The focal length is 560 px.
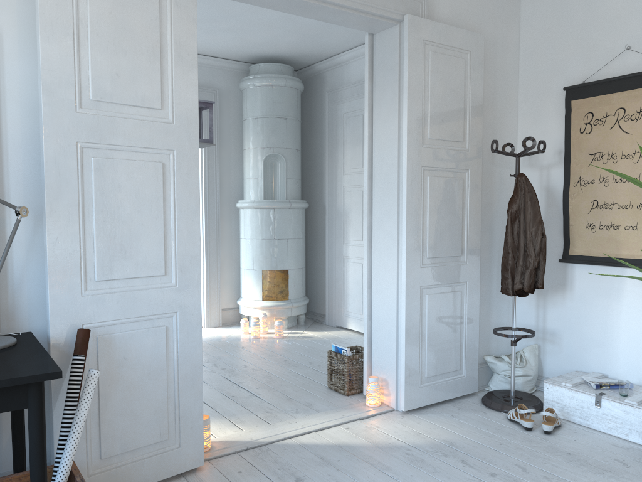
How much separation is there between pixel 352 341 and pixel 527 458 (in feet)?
8.66

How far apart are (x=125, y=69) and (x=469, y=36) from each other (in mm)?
2193

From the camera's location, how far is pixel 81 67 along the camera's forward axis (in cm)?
216

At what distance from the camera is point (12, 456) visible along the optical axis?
2.06 meters

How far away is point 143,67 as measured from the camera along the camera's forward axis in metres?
2.33

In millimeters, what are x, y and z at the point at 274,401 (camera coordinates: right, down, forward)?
(-297, 967, 3585)

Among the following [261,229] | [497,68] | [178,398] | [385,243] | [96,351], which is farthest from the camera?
[261,229]

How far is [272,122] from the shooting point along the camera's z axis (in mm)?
5638

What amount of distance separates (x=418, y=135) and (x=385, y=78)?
1.38 ft

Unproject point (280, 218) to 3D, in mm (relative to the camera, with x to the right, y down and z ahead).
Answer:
(-412, -337, 5659)

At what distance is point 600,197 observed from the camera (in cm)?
343

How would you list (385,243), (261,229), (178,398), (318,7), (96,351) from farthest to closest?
(261,229)
(385,243)
(318,7)
(178,398)
(96,351)

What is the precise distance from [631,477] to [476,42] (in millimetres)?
2582

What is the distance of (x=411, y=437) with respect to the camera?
3019 mm

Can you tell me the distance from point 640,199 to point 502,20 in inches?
59.6

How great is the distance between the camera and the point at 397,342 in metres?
3.40

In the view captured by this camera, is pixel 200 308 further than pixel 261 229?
No

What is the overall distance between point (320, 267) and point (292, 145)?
1.38 metres

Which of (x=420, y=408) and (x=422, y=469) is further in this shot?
(x=420, y=408)

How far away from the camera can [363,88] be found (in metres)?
5.38

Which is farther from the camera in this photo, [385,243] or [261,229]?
[261,229]

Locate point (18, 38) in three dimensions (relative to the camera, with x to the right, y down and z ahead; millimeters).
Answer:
(-1179, -828, 2167)

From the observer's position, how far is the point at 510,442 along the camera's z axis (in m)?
2.95
